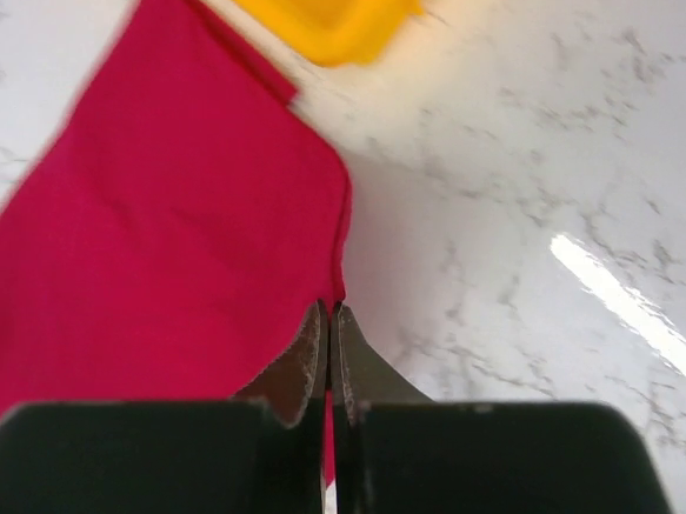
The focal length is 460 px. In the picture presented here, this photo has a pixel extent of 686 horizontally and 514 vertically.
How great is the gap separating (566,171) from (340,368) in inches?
6.83

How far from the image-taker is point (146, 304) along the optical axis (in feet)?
0.993

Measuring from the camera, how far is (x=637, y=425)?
21.3cm

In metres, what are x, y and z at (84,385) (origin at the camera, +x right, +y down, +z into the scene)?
(-0.186, 0.092, 0.327)

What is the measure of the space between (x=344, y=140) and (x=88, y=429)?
23.3 cm

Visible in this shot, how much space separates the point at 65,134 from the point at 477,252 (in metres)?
0.291

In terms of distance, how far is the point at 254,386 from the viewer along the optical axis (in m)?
0.086

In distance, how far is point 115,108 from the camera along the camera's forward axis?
0.302 meters

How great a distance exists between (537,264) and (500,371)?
0.185 ft

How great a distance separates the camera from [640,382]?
211 mm

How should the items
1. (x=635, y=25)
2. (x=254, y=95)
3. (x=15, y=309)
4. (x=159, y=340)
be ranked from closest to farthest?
(x=635, y=25) → (x=254, y=95) → (x=159, y=340) → (x=15, y=309)

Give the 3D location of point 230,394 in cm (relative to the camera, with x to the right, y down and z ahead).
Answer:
(-7.0, 8.5, 28.3)

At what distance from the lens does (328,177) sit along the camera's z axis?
254 mm

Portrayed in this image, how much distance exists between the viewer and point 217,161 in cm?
27.7

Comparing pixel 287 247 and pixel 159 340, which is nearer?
pixel 287 247

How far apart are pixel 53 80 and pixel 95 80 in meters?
0.044

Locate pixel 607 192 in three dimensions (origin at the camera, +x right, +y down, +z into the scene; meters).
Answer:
(0.121, -0.030, 0.210)

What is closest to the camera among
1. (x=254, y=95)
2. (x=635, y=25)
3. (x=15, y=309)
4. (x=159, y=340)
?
(x=635, y=25)

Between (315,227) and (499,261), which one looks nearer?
(499,261)

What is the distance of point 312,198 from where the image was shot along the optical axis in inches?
10.16

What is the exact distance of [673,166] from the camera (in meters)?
0.201

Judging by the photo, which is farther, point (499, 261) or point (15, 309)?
point (15, 309)

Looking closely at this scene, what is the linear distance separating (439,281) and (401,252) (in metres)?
0.025
